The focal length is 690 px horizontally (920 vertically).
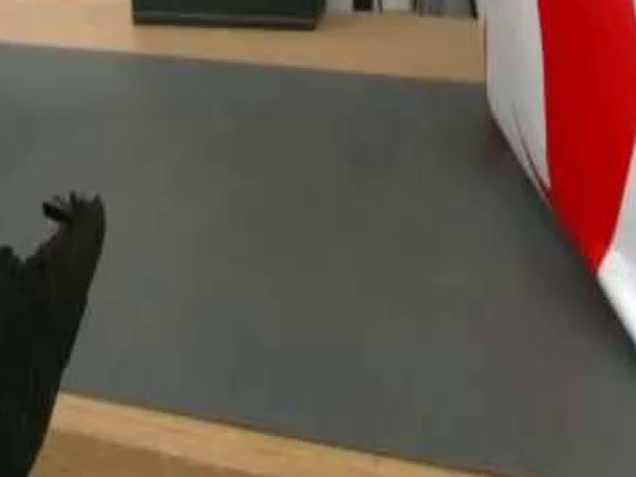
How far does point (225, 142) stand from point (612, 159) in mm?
274

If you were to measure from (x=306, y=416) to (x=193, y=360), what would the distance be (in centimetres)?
5.3

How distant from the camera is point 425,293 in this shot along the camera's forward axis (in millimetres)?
310

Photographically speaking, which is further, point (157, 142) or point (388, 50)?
point (388, 50)

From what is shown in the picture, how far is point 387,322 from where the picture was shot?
0.957 feet

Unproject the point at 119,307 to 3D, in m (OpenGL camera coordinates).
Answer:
(-0.085, -0.023, -0.304)

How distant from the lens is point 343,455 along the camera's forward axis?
23.3cm

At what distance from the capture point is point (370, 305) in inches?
11.90

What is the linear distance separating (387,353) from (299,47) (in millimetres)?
434

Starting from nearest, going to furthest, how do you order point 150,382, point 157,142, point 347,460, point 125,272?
point 347,460 < point 150,382 < point 125,272 < point 157,142

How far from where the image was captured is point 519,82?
305 mm

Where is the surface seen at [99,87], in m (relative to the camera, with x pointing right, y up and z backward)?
(-0.173, 0.090, -0.557)

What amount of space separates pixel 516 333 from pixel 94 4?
2.314 ft

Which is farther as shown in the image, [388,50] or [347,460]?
[388,50]

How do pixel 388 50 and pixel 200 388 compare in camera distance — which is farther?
pixel 388 50

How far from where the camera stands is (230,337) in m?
0.285

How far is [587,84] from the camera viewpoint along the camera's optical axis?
10.04 inches

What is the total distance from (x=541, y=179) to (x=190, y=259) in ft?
0.543

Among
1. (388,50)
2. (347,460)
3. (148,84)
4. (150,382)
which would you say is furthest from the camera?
(388,50)

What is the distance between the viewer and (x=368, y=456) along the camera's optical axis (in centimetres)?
23.2

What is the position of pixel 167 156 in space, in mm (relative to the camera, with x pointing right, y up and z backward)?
(-94, 39, -442)

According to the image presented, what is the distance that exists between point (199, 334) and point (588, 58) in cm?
17.1

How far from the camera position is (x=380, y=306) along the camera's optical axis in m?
0.302
